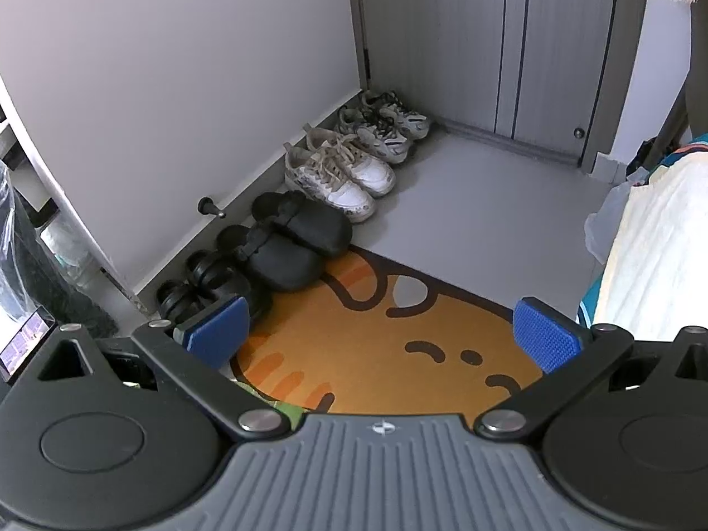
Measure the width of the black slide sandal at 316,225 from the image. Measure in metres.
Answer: Roughly 0.098 metres.
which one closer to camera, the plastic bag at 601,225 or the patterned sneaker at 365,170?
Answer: The plastic bag.
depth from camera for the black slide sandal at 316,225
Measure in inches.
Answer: Roughly 34.9 inches.
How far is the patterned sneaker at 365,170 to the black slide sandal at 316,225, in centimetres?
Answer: Roughly 19.5 centimetres.
